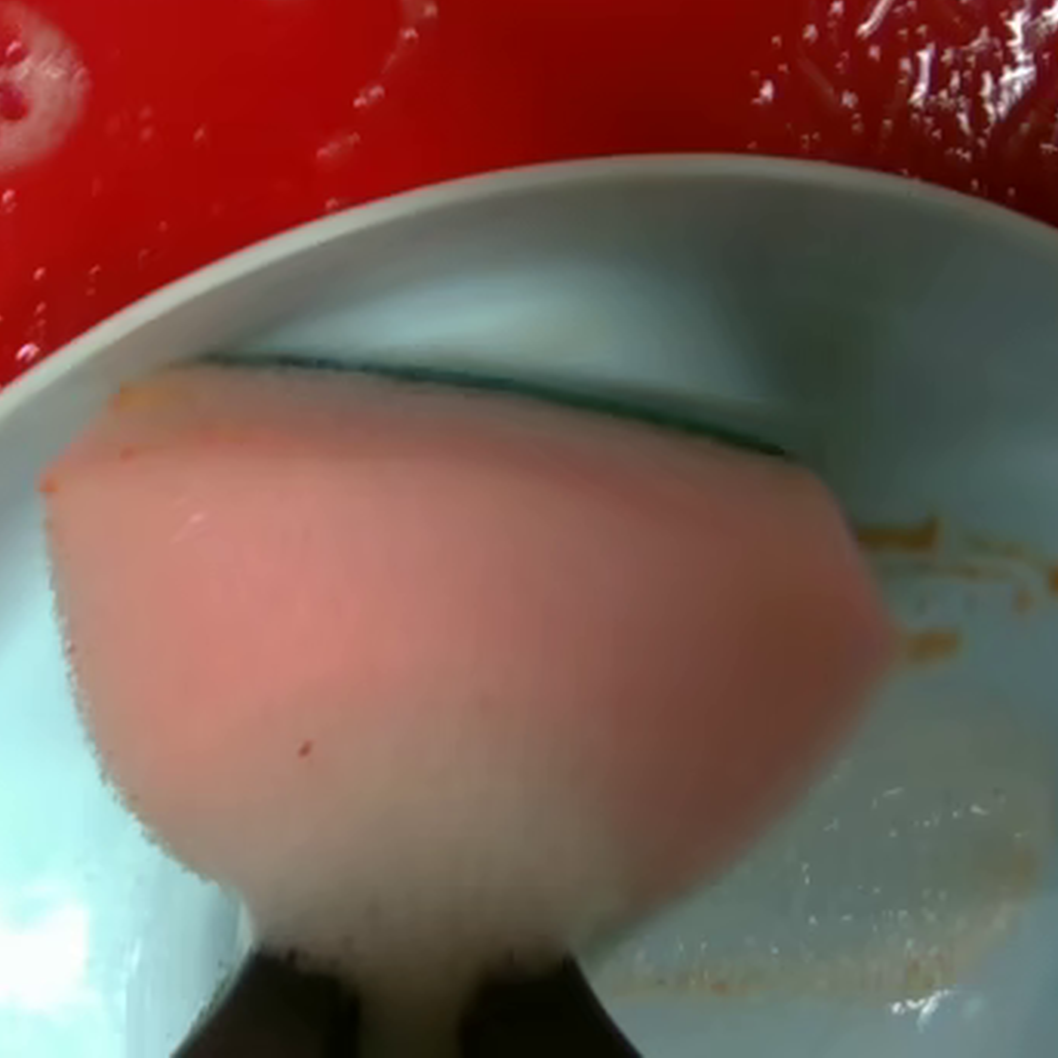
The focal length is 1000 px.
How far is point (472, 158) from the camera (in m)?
0.091
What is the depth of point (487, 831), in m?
0.072
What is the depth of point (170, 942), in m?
0.105
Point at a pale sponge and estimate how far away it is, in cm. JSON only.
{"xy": [481, 632], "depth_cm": 7.3}
